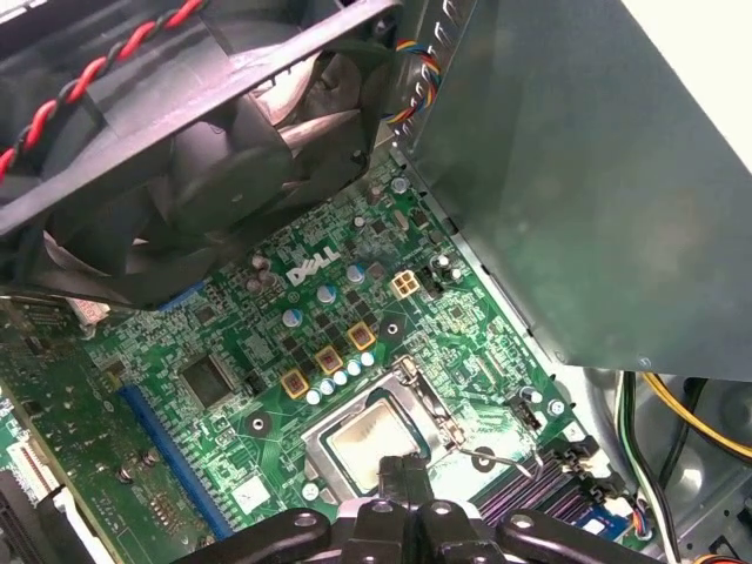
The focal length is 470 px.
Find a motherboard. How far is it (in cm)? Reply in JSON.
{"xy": [350, 346], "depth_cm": 22.0}
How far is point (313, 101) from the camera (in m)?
0.153
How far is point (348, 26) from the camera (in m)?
0.084
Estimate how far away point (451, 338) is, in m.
0.226
